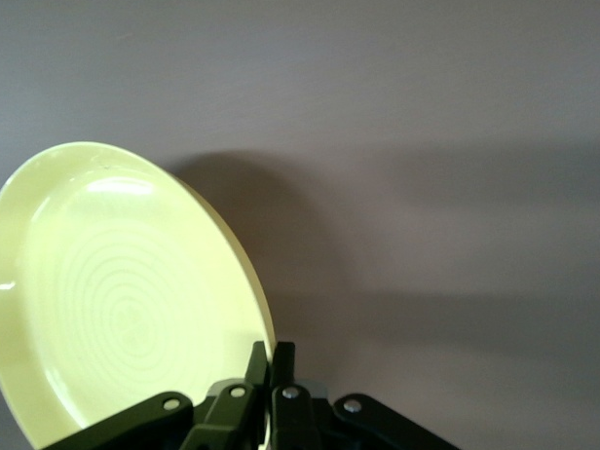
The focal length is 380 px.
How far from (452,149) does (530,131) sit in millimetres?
36

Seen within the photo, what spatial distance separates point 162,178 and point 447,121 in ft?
0.476

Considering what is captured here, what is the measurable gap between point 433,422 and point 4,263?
0.910 ft

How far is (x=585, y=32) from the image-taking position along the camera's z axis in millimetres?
168

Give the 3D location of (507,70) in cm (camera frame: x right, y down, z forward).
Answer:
(10.0, -7.4, 17.9)

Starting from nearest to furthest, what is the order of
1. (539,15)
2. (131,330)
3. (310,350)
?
(539,15) → (131,330) → (310,350)

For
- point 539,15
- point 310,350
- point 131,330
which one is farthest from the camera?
point 310,350

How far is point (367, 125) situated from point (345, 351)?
136 mm

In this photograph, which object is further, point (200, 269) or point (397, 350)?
point (397, 350)

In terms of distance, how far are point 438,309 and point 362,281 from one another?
4.5cm

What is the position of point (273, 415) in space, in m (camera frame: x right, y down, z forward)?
(-0.008, 0.055, 0.107)

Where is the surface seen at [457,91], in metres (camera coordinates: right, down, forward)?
(0.078, -0.067, 0.187)

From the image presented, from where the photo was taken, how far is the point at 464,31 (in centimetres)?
18.0

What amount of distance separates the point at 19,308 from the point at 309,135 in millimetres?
207

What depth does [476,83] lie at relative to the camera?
0.184m

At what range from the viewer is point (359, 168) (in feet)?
0.681

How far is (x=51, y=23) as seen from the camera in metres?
0.236

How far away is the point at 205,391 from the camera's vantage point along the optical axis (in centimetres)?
19.9

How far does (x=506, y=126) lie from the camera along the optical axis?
0.185 metres

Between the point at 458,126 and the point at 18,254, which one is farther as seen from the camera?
the point at 18,254

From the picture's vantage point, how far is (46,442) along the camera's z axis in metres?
0.222

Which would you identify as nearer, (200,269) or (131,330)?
(200,269)

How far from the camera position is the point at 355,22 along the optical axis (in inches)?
7.55
